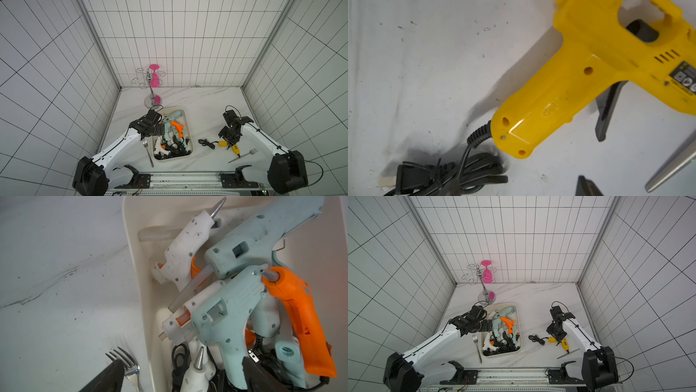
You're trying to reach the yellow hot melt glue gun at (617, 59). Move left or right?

Right

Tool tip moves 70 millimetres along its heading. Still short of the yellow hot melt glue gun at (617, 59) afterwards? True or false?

False

